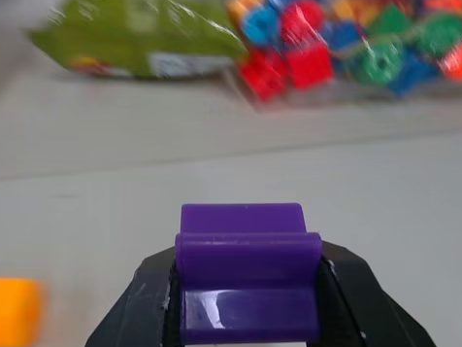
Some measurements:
0.54 in of clearance, enough for the red block seen at (310, 65)? No
Which is the closer of the two, the red block seen at (310, 65) or the purple block seen at (247, 257)? The purple block
At what distance from the camera does the green block seen at (391, 21) appear? No need to be exact. ~12 in
I want to know how far the purple block seen at (247, 257) is from the red block seen at (310, 65). No need to be exact. ~11 in
Measured side to side, is the purple block seen at (247, 257) larger than 0.5 in? Yes
